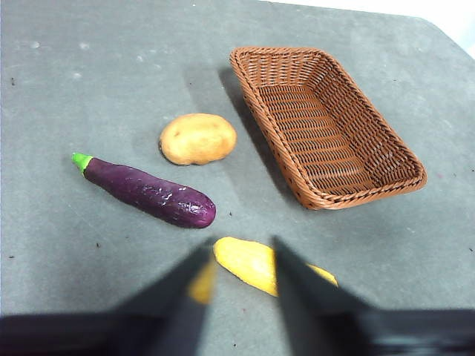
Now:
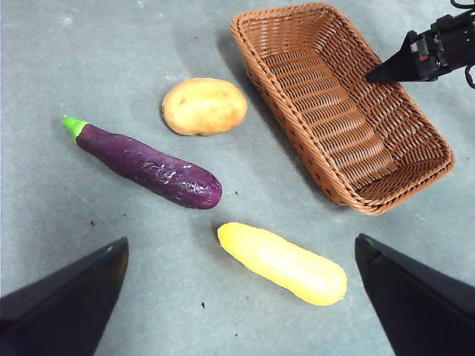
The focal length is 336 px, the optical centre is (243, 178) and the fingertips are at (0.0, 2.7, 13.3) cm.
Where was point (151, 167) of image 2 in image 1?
[149, 191]
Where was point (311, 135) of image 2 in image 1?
[289, 149]
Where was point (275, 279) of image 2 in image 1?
[269, 289]
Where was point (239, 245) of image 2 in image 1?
[233, 257]
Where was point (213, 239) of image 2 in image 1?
[210, 256]
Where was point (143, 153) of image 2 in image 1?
[143, 179]
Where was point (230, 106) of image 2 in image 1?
[220, 135]
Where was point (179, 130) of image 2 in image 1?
[175, 160]
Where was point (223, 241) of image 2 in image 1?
[218, 255]
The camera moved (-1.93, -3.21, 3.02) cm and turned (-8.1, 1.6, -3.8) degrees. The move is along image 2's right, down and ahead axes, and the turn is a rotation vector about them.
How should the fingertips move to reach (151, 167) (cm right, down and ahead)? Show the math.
Match in image 1: (149, 191)
Lens distortion: small
With the camera's turn undone = (149, 191) rotated by (8.1, -1.6, 3.8) degrees = (139, 137)
Disparity in y = 137 − 167 = -30 px
Pixels from centre = 137 − 178 = -41 px
Depth = (focal length × move down − pixels from centre × move ahead) ÷ disparity = (336 × (-3.21) − (-41) × 3.02) ÷ (-30) = (-1078.56 − (-123.82)) ÷ (-30) = -954.74 ÷ (-30) = 31.8 cm
Right of the camera = (x − centre x) × depth ÷ focal length = (151 − 243) × 31.8 ÷ 336 = -8.7 cm
Down from the camera = (y − centre y) × depth ÷ focal length = (167 − 178) × 31.8 ÷ 336 = -1.0 cm
From the fingertips = (right, down, depth) − fingertips = (-8.7, -1.0, 31.8) − (0.0, 2.7, 13.3) = (-8.7, -3.7, 18.5) cm
Would closing now pinch that exact spot? no
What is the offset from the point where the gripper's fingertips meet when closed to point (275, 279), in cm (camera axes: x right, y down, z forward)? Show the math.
Match in image 1: (269, 289)
Lens distortion: small
With the camera's turn undone = (269, 289) rotated by (8.1, -1.6, 3.8) degrees = (253, 239)
Disparity in y = 239 − 279 = -40 px
Pixels from centre = 239 − 178 = 61 px
Depth = (focal length × move down − pixels from centre × move ahead) ÷ disparity = (336 × (-3.21) − 61 × 3.02) ÷ (-40) = (-1078.56 − 184.22) ÷ (-40) = -1262.78 ÷ (-40) = 31.6 cm
Right of the camera = (x − centre x) × depth ÷ focal length = (275 − 243) × 31.6 ÷ 336 = 3.0 cm
Down from the camera = (y − centre y) × depth ÷ focal length = (279 − 178) × 31.6 ÷ 336 = 9.5 cm
From the fingertips = (right, down, depth) − fingertips = (3.0, 9.5, 31.6) − (0.0, 2.7, 13.3) = (3.0, 6.8, 18.3) cm
Would closing now pinch that exact spot? no
